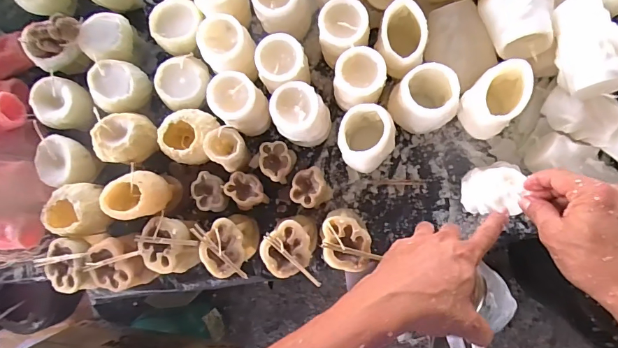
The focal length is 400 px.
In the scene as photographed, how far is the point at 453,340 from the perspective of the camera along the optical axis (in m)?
0.397

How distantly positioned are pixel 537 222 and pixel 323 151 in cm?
28.6

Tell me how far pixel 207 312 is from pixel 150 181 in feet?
2.415

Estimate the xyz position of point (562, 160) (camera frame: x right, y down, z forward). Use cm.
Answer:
(30.3, -1.6, 47.7)

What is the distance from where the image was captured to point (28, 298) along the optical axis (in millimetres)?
1038

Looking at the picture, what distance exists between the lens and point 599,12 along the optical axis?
440 mm

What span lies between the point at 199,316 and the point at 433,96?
0.855 m

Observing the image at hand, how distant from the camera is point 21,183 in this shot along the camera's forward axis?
1.874 ft

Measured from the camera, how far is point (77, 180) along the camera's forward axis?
55.0 centimetres

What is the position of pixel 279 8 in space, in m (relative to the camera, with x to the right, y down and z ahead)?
(-0.036, -0.205, 0.492)

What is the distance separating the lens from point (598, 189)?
1.117 ft

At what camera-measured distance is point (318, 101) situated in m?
0.482

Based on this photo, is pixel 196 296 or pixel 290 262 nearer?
pixel 290 262

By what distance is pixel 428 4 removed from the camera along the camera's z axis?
0.568m

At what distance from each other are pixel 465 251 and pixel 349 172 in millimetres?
227

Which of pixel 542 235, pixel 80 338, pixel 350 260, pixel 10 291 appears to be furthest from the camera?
pixel 10 291

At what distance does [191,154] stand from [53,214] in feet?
0.658

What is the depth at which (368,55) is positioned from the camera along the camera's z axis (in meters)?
0.476

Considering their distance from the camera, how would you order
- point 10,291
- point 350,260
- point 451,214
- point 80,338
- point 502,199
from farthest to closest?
point 10,291
point 80,338
point 451,214
point 350,260
point 502,199

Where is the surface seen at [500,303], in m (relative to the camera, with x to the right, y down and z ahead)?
(0.195, 0.132, 0.407)

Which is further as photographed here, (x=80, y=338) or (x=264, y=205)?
(x=80, y=338)

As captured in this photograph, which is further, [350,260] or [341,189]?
[341,189]

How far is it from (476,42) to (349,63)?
177 millimetres
